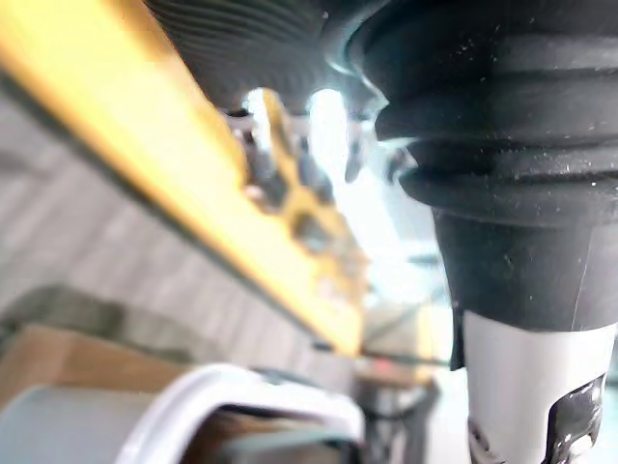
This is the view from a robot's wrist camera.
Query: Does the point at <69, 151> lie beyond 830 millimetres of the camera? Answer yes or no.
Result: No.
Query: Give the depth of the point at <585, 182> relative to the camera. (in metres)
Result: 0.046 metres, roughly.
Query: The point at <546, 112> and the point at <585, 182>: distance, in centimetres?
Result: 1.3 centimetres
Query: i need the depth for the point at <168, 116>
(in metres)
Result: The depth is 0.478 metres.
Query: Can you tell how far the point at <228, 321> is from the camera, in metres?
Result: Its depth is about 0.908 metres.
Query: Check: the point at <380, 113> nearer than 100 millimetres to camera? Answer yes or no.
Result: Yes.
